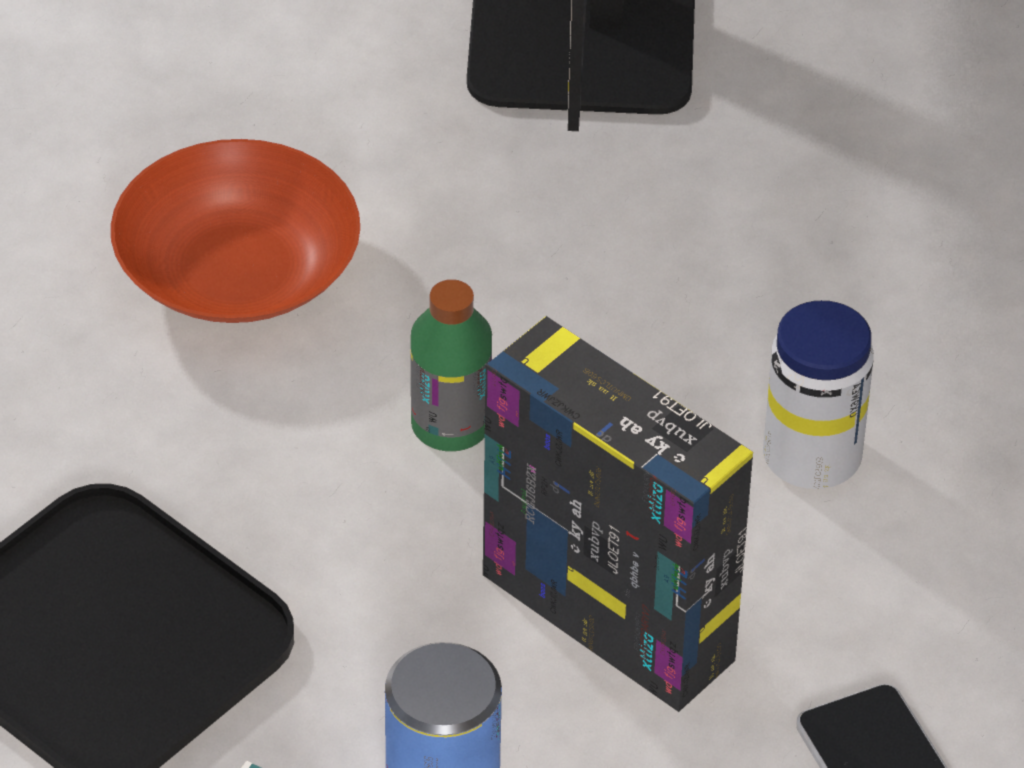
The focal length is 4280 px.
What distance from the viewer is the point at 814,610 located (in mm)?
2886

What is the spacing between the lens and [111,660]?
2.844 m

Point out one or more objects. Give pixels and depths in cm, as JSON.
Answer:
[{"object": "bottle", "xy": [449, 369], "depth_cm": 291.4}, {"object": "jar", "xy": [818, 394], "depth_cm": 287.9}]

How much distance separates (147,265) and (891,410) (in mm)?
543

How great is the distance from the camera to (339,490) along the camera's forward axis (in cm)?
295.1

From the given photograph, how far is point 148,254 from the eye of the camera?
10.107 feet

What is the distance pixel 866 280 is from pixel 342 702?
53.7cm

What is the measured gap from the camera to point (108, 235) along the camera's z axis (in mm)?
3112

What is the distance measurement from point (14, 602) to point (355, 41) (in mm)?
596

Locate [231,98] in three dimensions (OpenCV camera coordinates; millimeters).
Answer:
(-211, -214, 3210)

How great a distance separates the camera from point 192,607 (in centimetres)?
287.6

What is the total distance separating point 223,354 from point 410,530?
0.692ft

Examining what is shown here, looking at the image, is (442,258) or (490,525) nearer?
(490,525)

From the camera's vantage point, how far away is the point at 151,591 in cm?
288.5

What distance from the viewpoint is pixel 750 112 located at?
126.32 inches

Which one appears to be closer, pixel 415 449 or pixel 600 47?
pixel 415 449

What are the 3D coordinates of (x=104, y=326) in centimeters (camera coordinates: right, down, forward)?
(-29.1, -4.1, 305.2)
